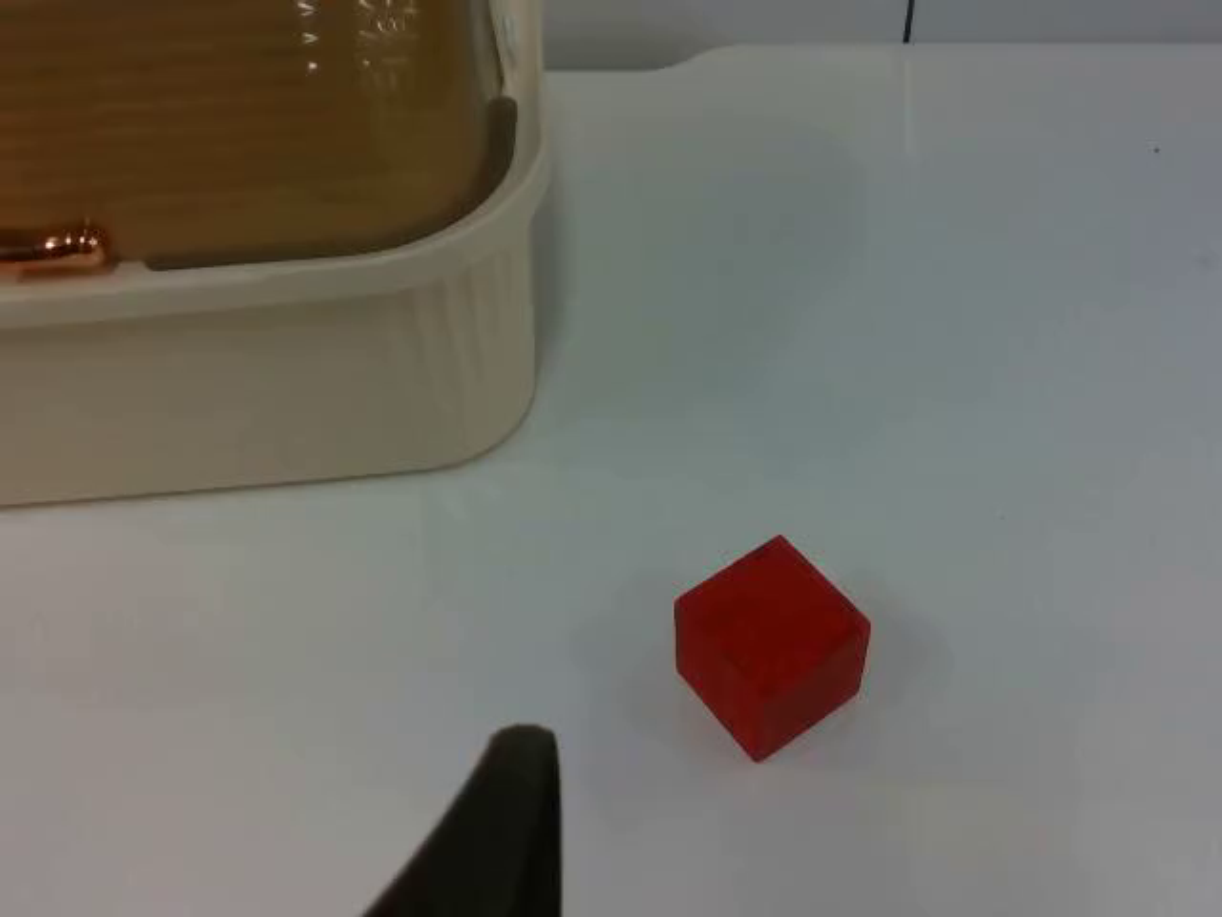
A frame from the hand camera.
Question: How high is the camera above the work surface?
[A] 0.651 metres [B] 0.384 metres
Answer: [B]

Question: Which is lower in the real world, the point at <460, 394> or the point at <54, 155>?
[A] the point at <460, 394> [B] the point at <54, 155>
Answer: [A]

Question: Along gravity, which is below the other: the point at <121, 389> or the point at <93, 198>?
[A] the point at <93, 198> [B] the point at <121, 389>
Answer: [B]

